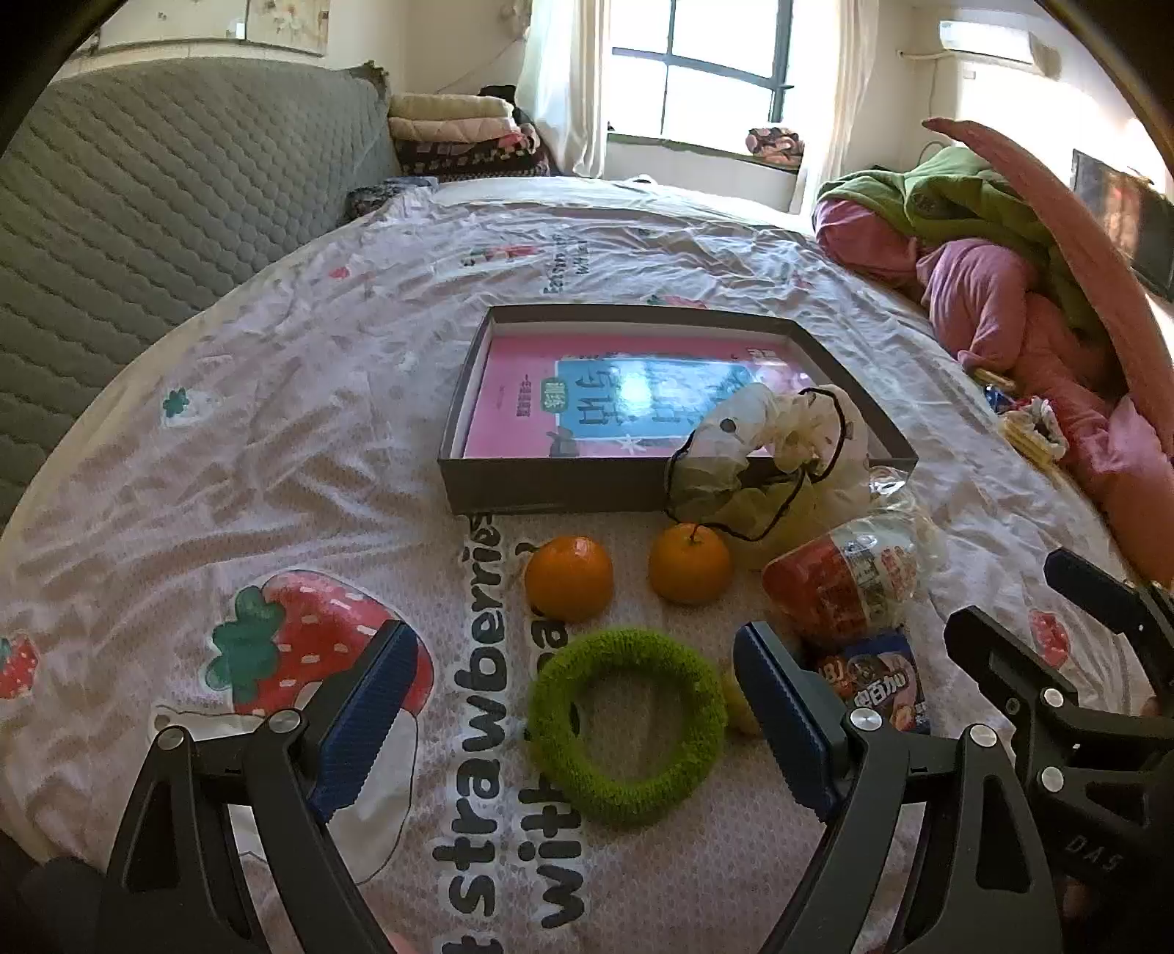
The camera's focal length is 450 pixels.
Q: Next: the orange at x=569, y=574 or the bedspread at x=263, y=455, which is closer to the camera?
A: The orange
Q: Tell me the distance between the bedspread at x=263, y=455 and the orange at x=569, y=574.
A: Roughly 24.0 cm
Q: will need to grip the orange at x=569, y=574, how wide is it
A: Roughly 3.9 cm
